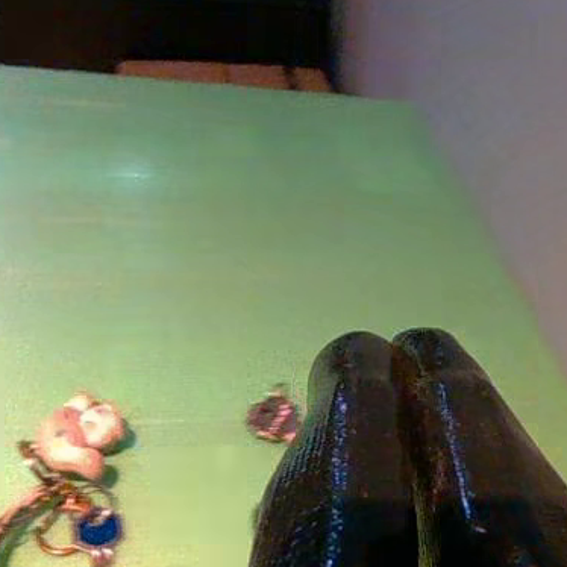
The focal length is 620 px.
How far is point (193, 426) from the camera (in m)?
0.30
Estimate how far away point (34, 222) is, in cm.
40.3
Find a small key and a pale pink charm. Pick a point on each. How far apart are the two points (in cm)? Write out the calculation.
Small key: at (99, 529), depth ≈ 25.4 cm
Pale pink charm: at (82, 431), depth ≈ 28.3 cm
Offset across the image ≈ 4.0 cm
Depth offset = 28.3 − 25.4 = 2.9 cm
Total distance = √(offset across the image² + depth offset²) = √(4.0² + 2.9²) = 4.9 cm
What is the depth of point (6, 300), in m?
0.35
